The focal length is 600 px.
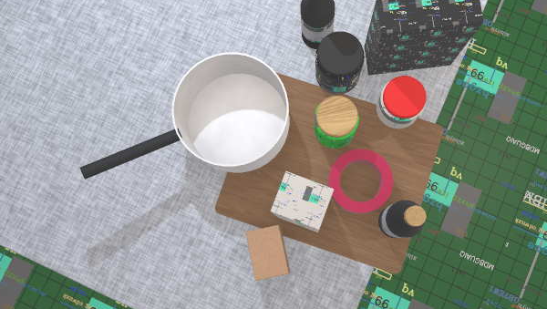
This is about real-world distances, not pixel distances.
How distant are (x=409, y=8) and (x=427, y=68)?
9.53 inches

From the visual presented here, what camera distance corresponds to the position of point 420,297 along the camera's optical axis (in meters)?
1.821

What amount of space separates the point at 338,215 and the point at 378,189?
0.089 m

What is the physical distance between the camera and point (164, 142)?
1027 mm

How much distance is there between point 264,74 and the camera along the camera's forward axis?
1.103m

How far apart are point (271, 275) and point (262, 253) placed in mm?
40

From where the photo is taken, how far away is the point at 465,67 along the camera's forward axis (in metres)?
1.915

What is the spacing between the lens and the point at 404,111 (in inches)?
40.53

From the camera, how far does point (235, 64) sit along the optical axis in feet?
3.605

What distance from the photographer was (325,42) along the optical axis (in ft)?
3.358

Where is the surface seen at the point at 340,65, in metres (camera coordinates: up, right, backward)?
(0.152, 0.114, -1.016)

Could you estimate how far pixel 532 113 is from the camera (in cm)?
187.9

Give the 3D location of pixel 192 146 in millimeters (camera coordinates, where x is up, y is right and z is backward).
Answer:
(15, -148, -1112)

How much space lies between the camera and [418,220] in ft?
2.849

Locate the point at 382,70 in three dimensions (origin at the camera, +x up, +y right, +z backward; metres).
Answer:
(0.158, 0.205, -1.120)
